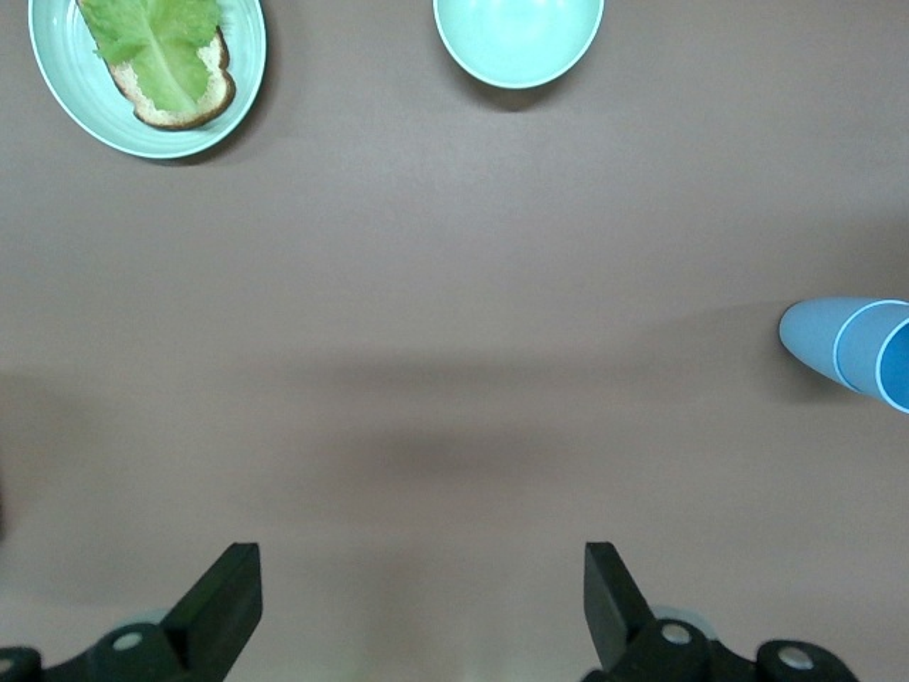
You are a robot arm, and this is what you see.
The distance from the camera to the blue cup at (850, 340) comes out to 17 inches.
Relative to the gripper, the blue cup at (850, 340) is on the right.
According to the wrist camera, the blue cup at (850, 340) sits relative to the claw's center line at 2 inches up.
